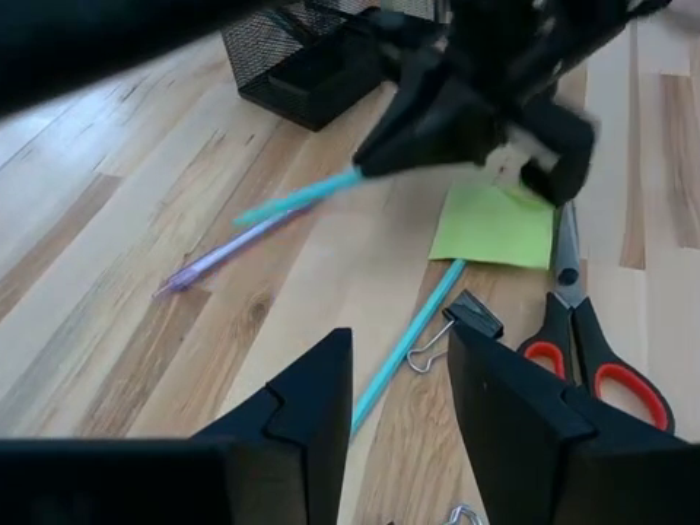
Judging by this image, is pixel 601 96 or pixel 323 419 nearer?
pixel 323 419

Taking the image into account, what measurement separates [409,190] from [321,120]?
112mm

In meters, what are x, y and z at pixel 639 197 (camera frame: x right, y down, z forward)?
(0.209, -0.047, 0.334)

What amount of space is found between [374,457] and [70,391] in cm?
18.4

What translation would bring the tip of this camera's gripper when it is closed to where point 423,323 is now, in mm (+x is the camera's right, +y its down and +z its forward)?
(32, 16, 175)

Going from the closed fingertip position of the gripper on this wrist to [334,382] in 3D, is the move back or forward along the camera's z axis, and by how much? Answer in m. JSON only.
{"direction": "back", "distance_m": 0.032}

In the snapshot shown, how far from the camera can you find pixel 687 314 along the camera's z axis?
273mm

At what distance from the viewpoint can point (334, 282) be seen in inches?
12.36

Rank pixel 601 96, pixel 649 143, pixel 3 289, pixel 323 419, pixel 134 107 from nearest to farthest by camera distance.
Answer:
pixel 323 419 → pixel 3 289 → pixel 649 143 → pixel 601 96 → pixel 134 107

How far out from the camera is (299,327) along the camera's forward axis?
0.29 m

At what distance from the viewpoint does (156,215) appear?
0.37 m

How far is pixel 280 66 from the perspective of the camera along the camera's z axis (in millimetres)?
452

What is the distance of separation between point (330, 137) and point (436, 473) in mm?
284

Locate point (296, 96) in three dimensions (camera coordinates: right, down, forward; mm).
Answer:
(-46, -143, 412)

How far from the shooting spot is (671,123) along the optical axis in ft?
1.25

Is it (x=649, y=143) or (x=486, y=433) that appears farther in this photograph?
(x=649, y=143)

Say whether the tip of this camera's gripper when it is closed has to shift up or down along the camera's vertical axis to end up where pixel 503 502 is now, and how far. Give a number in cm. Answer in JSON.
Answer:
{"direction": "down", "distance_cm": 1.9}

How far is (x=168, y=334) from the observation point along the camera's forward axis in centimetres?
30.1

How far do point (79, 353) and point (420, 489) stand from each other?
0.729 feet

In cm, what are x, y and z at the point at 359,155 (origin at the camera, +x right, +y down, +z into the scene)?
(0.6, -6.6, 29.3)

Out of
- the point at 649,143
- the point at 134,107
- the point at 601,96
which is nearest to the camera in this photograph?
the point at 649,143

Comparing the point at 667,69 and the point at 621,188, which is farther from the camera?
the point at 667,69

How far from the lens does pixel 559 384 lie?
74 mm

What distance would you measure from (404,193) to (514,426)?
0.30 meters

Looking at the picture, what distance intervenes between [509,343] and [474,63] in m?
0.16

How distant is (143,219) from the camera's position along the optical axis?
0.37 m

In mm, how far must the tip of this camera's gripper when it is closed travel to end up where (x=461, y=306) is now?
180
